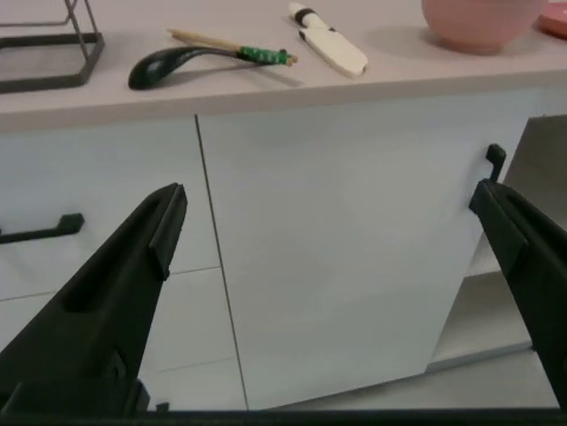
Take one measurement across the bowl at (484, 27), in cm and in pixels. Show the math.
Actual size ~ 10.8 cm
Edge pixels: (430, 27), (529, 27)
Apparent size = 529 - 430 = 99 px
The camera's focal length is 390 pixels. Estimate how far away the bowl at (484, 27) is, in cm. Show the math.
Distance from the camera = focal length * actual size / apparent size = 390 * 10.8 / 99 = 42.5 cm
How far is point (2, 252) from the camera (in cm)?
43.5
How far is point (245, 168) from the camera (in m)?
0.42
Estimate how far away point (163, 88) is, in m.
0.37
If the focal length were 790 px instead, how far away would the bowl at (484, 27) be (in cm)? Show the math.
Distance from the camera = focal length * actual size / apparent size = 790 * 10.8 / 99 = 86.2 cm
